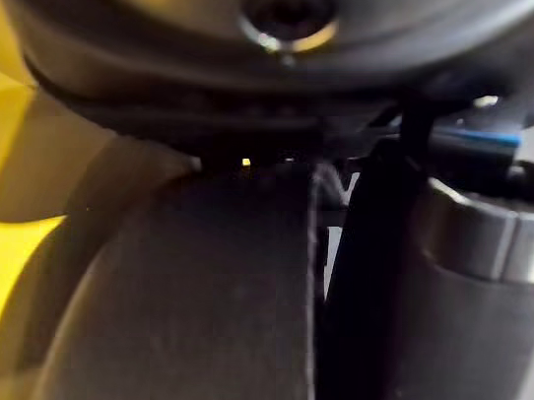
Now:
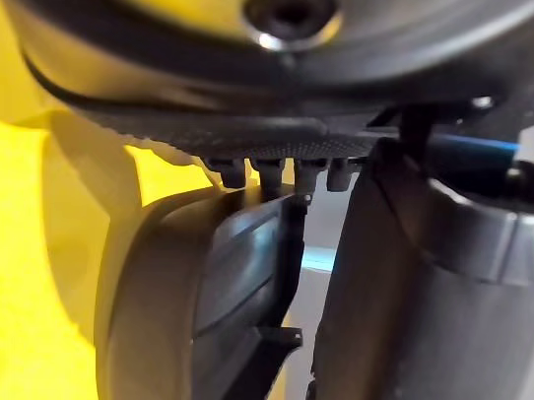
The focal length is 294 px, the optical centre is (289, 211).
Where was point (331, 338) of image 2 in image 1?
on the gripper
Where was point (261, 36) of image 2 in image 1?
moved
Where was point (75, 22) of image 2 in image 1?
on the gripper
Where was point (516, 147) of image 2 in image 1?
on the gripper
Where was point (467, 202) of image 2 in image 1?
on the gripper
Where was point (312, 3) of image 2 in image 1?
on the gripper
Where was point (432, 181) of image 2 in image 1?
on the gripper
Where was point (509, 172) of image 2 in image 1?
on the gripper
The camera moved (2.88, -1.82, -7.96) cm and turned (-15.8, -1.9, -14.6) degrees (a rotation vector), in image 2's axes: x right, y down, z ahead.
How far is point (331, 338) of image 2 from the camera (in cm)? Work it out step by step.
Match in image 1: it moves with the camera, so can't triangulate
Depth by eye ≈ 7.6 cm
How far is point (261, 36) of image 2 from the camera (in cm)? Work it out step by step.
Match in image 1: it moved, so can't triangulate
Depth by eye ≈ 4.3 cm
